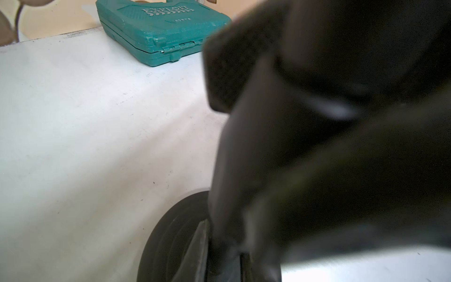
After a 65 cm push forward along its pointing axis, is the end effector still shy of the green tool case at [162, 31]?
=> no
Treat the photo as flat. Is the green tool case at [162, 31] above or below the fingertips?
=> above
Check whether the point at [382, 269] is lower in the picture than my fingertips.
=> yes
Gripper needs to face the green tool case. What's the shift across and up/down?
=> left 11.0 cm, up 12.4 cm
